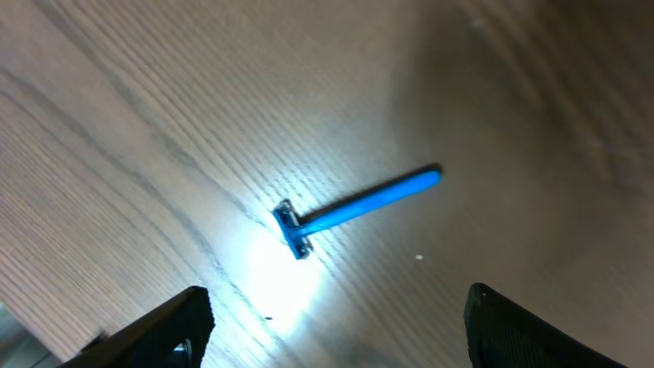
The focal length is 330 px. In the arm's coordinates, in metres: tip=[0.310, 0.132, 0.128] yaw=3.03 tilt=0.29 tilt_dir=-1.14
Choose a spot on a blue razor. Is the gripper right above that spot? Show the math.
Blue razor: at (352, 209)
Spot straight below the gripper: (359, 193)
Gap right in the picture ~ -0.005 m
Gap up in the picture ~ -0.010 m
Picture right, in the arm's axes = (cos(yaw), sin(yaw)) = (cos(3.03), sin(3.03)) = (-0.994, 0.111)
Picture up, in the arm's axes = (-sin(yaw), cos(yaw)) = (-0.111, -0.994)
Move = gap right * picture right + gap up * picture up = -0.005 * (-0.994, 0.111) + (-0.010) * (-0.111, -0.994) = (0.006, 0.009) m
New position = tip + move = (0.310, 0.132) + (0.006, 0.009) = (0.316, 0.141) m
Distance to move = sqrt(0.006**2 + 0.009**2) = 0.011 m
Lined up (within 0.02 m)? 0.011 < 0.02, so yes
